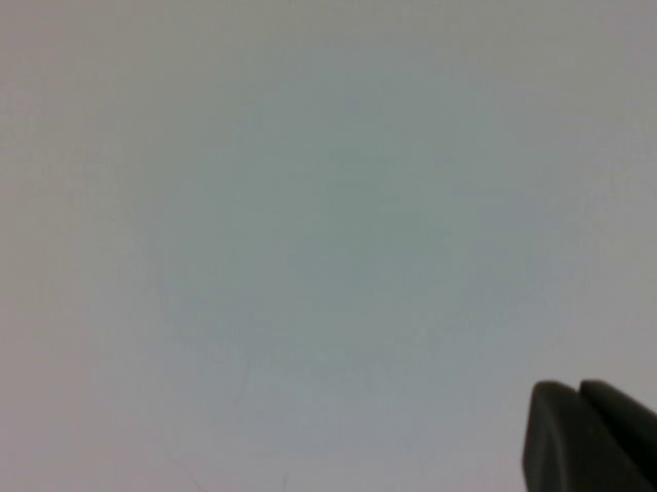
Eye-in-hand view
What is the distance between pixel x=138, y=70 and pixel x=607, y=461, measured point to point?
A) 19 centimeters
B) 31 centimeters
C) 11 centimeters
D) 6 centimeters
B
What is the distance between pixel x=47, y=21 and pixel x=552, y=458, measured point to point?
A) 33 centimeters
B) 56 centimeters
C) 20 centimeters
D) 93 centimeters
A
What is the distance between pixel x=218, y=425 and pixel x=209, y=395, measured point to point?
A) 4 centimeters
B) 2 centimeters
B
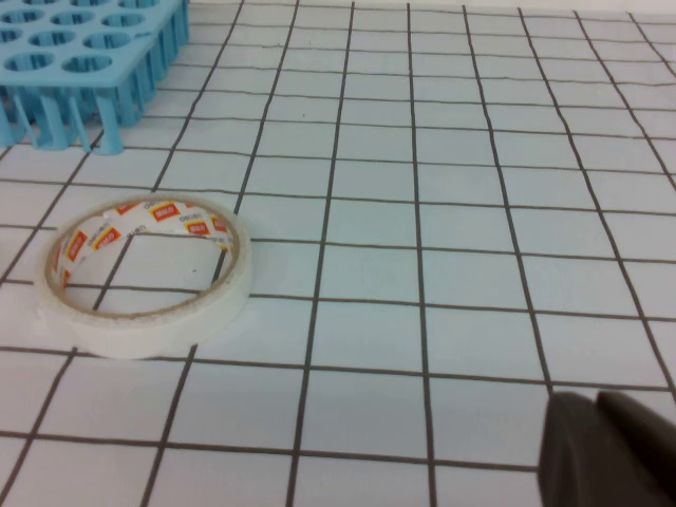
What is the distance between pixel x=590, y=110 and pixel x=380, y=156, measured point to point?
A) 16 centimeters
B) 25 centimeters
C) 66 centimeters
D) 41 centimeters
A
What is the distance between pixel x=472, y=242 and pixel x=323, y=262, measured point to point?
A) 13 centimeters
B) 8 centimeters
B
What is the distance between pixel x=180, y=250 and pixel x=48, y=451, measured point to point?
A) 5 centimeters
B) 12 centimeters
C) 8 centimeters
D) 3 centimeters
B
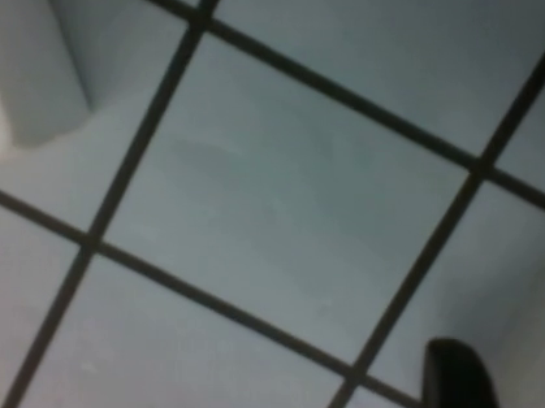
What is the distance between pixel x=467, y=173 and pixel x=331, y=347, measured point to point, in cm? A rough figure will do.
4 centimeters
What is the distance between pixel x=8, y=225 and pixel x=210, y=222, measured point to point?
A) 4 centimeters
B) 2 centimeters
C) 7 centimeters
A
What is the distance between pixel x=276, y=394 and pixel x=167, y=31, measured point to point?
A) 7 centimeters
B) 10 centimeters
A
